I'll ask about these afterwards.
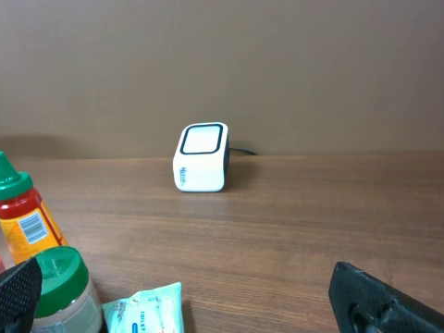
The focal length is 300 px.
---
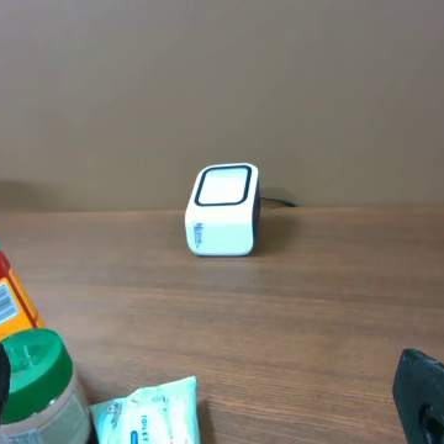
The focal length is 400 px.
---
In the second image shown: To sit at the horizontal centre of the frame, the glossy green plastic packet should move right.
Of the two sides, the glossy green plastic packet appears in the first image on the left.
